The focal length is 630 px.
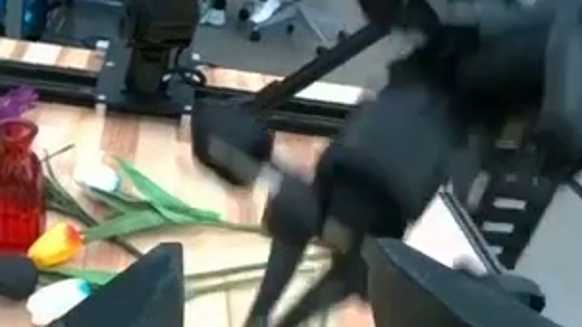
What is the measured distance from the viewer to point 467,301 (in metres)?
0.082

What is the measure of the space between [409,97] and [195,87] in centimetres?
55.7

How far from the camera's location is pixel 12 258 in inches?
18.40

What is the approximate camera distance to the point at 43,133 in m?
0.689

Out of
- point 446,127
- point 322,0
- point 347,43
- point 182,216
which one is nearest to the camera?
point 446,127

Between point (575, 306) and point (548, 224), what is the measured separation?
51.7 cm

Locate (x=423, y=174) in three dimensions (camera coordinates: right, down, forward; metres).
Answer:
(0.059, 0.005, 0.292)

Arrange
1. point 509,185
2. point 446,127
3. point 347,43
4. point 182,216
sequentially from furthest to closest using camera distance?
1. point 509,185
2. point 347,43
3. point 182,216
4. point 446,127

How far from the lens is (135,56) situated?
2.481ft

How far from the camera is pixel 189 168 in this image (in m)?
0.702

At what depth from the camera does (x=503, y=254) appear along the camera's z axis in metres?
0.984

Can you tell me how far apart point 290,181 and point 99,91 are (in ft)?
1.684

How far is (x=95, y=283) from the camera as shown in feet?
1.594

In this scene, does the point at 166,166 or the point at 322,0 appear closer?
the point at 166,166

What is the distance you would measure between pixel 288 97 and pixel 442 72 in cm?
49.8

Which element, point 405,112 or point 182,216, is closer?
point 405,112

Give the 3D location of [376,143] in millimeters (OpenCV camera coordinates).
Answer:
(39, -10, 298)

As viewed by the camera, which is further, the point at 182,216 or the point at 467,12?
the point at 182,216

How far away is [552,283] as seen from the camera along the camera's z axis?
2247 millimetres

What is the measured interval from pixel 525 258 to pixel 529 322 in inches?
95.21

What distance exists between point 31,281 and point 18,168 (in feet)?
0.317

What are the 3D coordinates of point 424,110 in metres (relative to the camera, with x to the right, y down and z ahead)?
(0.063, -0.025, 0.306)

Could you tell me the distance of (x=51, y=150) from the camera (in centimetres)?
66.1
